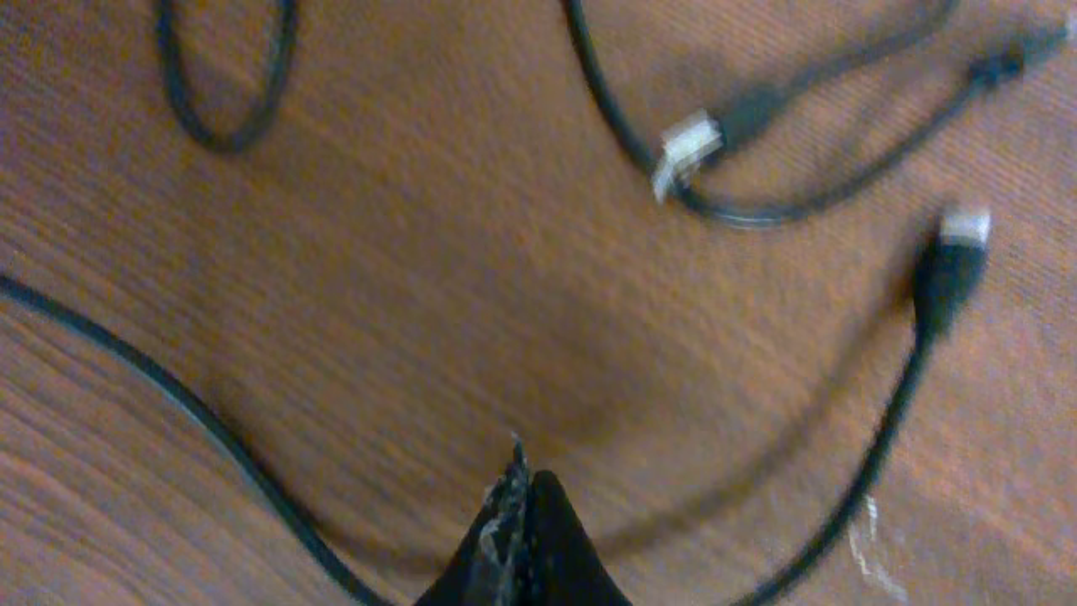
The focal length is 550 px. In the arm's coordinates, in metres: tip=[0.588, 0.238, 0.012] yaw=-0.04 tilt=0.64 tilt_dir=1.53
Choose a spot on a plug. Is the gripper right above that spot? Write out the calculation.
Plug: at (951, 266)
Going straight down, the gripper lands at: (535, 485)
Offset right in the image: about 0.086 m
Offset up in the image: about 0.044 m
Image right, in the arm's axes = (cos(yaw), sin(yaw)) = (cos(-0.04), sin(-0.04)) = (0.999, -0.040)
Image up, in the arm's axes = (-sin(yaw), cos(yaw)) = (0.040, 0.999)
Move = offset right * image right + offset up * image up = 0.086 * (0.999, -0.040) + 0.044 * (0.040, 0.999) = (0.088, 0.041) m
Goal = tip + move = (0.588, 0.238) + (0.088, 0.041) = (0.676, 0.279) m
Distance to move = sqrt(0.088^2 + 0.041^2) = 0.097 m
Lined up (within 0.02 m)? 0.097 >= 0.02, so no
